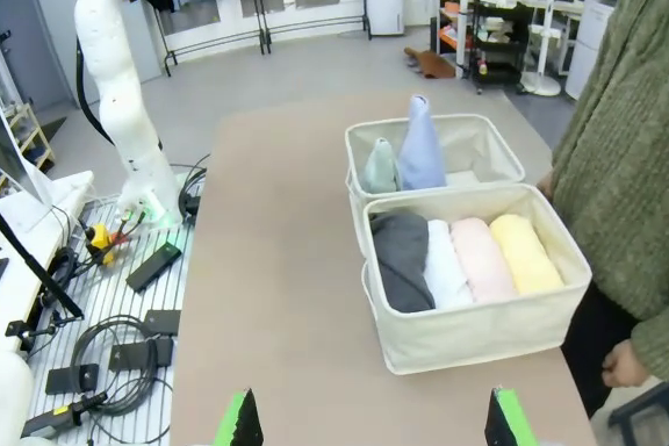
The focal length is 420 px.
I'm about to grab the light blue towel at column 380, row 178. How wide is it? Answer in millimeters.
50 millimeters or so.
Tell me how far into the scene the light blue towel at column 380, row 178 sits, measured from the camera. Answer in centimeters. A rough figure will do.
Somewhere near 64 centimeters.
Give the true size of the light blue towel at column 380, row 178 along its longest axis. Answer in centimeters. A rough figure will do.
Roughly 8 centimeters.
